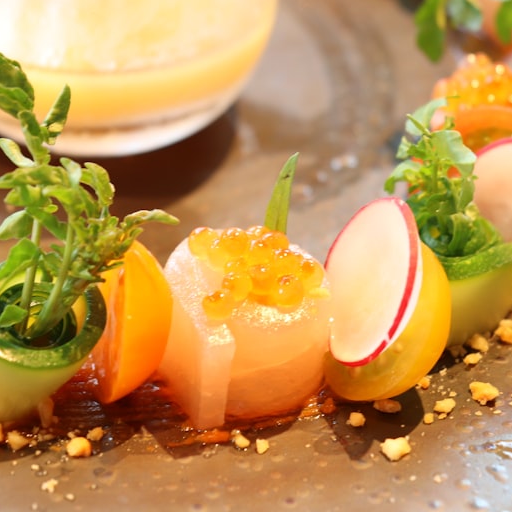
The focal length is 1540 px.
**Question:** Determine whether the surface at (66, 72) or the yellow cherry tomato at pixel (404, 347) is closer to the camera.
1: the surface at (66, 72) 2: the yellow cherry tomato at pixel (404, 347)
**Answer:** 2

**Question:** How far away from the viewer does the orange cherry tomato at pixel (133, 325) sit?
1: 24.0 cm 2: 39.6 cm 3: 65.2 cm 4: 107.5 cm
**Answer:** 1

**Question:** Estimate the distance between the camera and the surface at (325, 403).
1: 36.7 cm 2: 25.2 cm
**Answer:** 2

